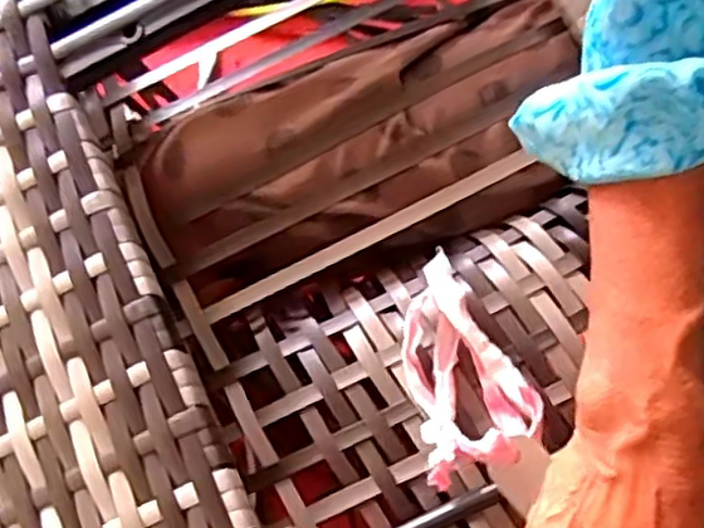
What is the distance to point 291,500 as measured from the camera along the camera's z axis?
0.398 m

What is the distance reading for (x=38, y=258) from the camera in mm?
383

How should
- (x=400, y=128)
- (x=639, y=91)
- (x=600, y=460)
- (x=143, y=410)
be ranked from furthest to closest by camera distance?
(x=400, y=128)
(x=143, y=410)
(x=600, y=460)
(x=639, y=91)

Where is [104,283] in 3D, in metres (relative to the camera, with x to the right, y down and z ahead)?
(-0.112, 0.009, 0.371)

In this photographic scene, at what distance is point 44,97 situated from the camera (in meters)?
0.396

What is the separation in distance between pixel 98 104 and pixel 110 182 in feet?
0.352

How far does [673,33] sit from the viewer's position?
29.2cm

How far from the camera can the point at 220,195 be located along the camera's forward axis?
0.414 m

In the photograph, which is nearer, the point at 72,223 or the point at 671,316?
the point at 671,316

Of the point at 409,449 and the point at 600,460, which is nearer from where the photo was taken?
the point at 600,460

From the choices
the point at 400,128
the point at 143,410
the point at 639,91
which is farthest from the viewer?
the point at 400,128

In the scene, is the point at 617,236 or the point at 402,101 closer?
the point at 617,236

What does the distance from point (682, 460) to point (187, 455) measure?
0.202 m

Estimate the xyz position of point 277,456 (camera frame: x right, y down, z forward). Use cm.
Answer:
(-3.7, 9.6, 40.2)

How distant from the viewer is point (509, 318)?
1.275 ft

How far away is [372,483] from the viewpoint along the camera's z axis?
1.285ft

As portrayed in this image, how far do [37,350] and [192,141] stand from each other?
0.126m

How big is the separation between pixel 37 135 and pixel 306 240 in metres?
0.139

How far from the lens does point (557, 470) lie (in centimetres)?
34.1

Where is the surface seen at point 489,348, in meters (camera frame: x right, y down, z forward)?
(0.064, 0.039, 0.370)

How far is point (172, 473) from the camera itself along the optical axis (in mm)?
348

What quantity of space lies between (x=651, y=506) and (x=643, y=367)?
5.4cm

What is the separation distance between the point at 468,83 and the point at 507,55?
0.027 metres
